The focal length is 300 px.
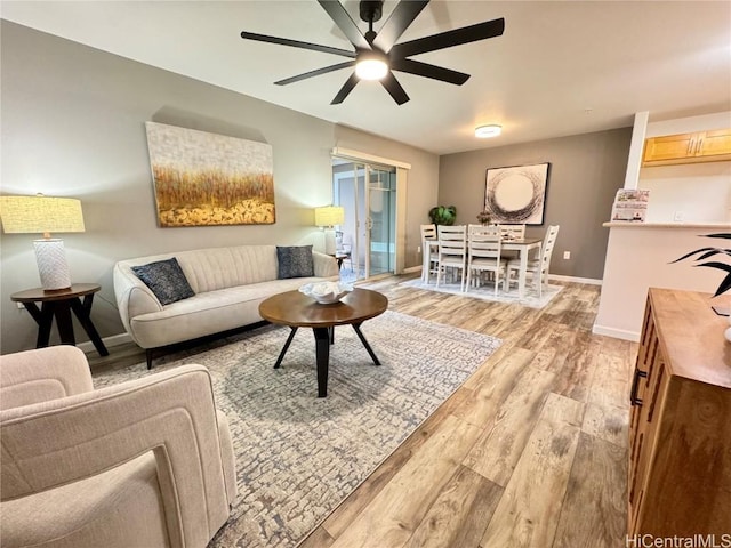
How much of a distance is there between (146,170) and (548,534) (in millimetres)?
3691

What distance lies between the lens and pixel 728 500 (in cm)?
70

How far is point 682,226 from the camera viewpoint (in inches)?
91.9

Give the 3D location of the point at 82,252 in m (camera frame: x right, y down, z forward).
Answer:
(-2.36, -0.18, 2.47)

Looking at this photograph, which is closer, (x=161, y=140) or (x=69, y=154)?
(x=69, y=154)

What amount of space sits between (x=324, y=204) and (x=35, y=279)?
9.86 ft

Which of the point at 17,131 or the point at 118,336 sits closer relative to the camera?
the point at 17,131

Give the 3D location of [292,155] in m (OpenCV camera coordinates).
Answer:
(-0.94, -1.54, 3.86)

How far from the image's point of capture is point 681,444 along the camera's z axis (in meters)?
0.72

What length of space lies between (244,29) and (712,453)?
3.18 meters

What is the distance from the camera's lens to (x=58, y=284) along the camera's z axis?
2164 millimetres

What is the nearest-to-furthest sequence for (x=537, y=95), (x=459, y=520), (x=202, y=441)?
1. (x=202, y=441)
2. (x=459, y=520)
3. (x=537, y=95)

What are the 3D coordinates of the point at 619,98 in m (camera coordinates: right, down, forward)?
(2.86, -1.98, 3.34)

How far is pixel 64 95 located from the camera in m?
2.29

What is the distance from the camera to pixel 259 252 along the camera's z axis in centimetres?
341

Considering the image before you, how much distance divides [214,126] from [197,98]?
27 cm

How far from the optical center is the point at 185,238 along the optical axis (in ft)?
10.1

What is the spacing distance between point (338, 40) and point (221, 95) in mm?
1578

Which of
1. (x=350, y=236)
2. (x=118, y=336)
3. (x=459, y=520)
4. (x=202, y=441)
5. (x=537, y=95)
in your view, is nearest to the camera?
(x=202, y=441)

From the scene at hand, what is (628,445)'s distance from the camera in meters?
1.47

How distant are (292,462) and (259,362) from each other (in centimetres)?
108

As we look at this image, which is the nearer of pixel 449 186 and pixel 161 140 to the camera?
pixel 161 140

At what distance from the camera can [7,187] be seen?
6.99 feet
